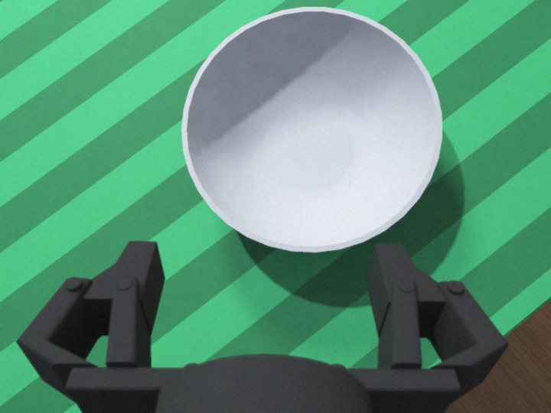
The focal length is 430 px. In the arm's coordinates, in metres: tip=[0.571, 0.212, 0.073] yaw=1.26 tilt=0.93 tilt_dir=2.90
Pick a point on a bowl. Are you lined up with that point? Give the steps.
Bowl: pixel (311, 129)
Where the gripper would land if lowered straight down: (283, 275)
Offset right in the image ≈ 0.017 m
Offset up in the image ≈ 0.093 m
Image right, in the arm's axes = (cos(yaw), sin(yaw)) = (cos(1.26), sin(1.26)) = (0.306, 0.952)
Image up, in the arm's axes = (-sin(yaw), cos(yaw)) = (-0.952, 0.306)
Move = offset right · image right + offset up · image up = 0.017 · (0.306, 0.952) + 0.093 · (-0.952, 0.306) = (-0.083, 0.045) m
New position = tip + move = (0.571, 0.212) + (-0.083, 0.045) = (0.488, 0.257) m
Length of the move = √((-0.083)² + 0.045²) = 0.094 m
Lined up (within 0.02 m)? 0.094 ≥ 0.02, so no
